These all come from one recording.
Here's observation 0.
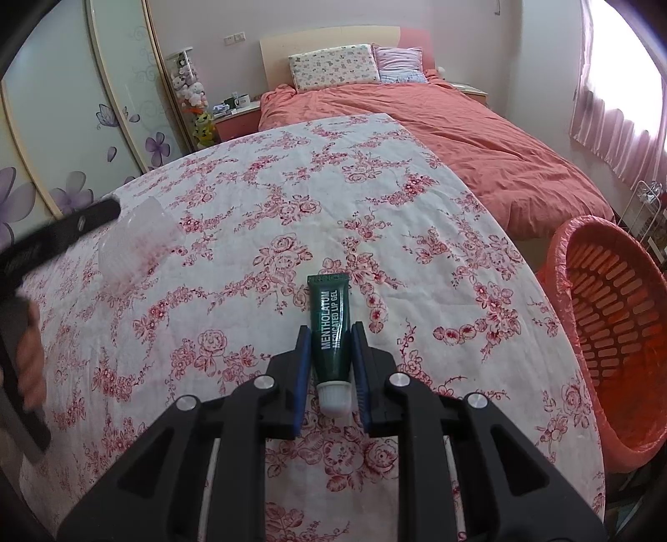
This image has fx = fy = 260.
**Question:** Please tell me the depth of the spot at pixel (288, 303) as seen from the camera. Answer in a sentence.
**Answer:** From the viewpoint of this photo, the spot at pixel (288, 303) is 14.7 cm away.

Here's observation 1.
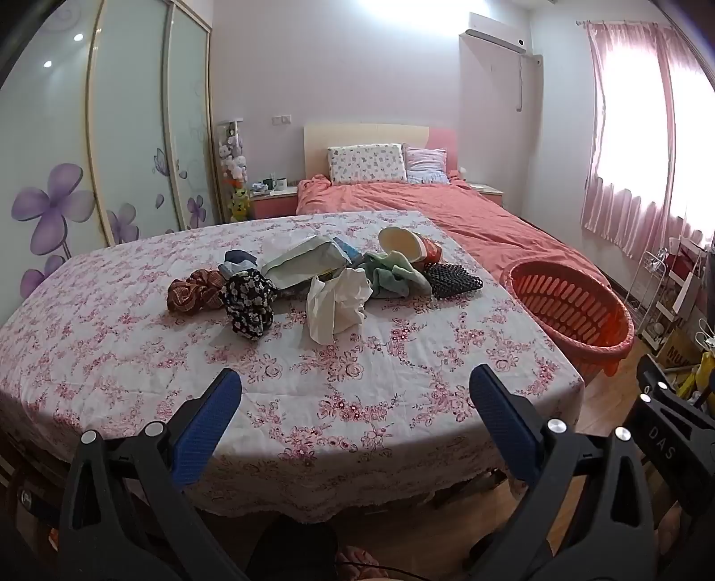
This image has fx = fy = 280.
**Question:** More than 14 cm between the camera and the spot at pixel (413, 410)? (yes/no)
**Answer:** Yes

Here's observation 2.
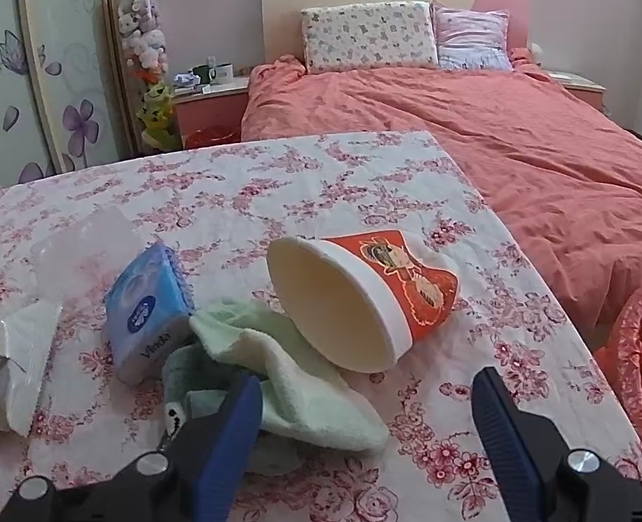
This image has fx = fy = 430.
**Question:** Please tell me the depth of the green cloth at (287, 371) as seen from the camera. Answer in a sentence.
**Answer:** The z-distance from the camera to the green cloth at (287, 371) is 15.2 cm.

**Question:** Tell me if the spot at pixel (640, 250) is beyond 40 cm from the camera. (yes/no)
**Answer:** Yes

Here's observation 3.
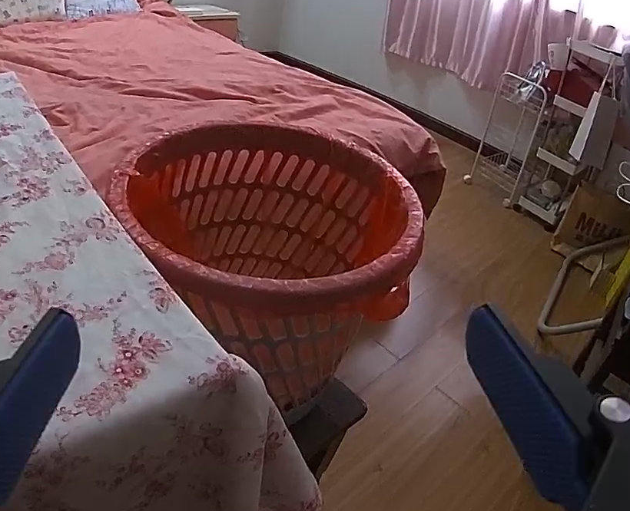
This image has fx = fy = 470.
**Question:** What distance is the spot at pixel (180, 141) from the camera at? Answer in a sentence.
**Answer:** Along the camera's viewing axis, the spot at pixel (180, 141) is 46.6 cm out.

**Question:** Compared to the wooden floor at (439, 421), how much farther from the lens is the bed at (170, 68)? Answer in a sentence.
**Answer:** The depth of the bed at (170, 68) exceeds that of the wooden floor at (439, 421) by 35.3 cm.

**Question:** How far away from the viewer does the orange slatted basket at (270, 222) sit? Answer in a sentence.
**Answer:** The orange slatted basket at (270, 222) appears at a camera distance of 57.5 cm.

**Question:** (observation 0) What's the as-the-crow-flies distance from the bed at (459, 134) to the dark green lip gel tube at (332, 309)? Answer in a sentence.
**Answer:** Between the bed at (459, 134) and the dark green lip gel tube at (332, 309), the distance is 112.2 cm.

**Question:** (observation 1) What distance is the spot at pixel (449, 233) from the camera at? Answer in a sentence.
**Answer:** The spot at pixel (449, 233) has a depth from the camera of 129.4 cm.

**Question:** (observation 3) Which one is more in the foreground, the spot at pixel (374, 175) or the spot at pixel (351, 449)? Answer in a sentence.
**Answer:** Measured from the camera, the closer of the spot at pixel (374, 175) and the spot at pixel (351, 449) is the spot at pixel (374, 175).

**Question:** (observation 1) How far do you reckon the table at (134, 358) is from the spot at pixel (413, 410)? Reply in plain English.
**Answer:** Straight-line distance, the table at (134, 358) to the spot at pixel (413, 410): 31.2 cm.

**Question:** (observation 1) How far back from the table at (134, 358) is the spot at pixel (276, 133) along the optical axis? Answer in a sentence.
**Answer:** From the viewpoint, the spot at pixel (276, 133) is farther than the table at (134, 358) by approximately 193.4 cm.

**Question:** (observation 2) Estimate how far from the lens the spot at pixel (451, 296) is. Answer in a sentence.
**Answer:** The camera sees the spot at pixel (451, 296) at a depth of 21.3 cm.

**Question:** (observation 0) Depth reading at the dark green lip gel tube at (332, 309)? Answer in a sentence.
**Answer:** In camera coordinates, the dark green lip gel tube at (332, 309) has a depth of 12.1 cm.

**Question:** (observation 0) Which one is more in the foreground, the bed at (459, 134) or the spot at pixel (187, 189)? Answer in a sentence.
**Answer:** Comparing how far the bed at (459, 134) and the spot at pixel (187, 189) are from the camera, the nearer is the spot at pixel (187, 189).

